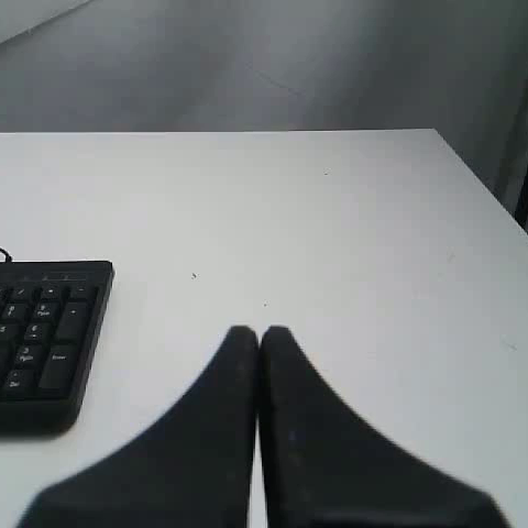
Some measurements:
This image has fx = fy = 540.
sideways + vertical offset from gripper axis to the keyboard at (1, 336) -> 15.6 centimeters left, then 10.0 centimeters down
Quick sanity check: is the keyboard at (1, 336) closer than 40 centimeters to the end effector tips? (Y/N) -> Y
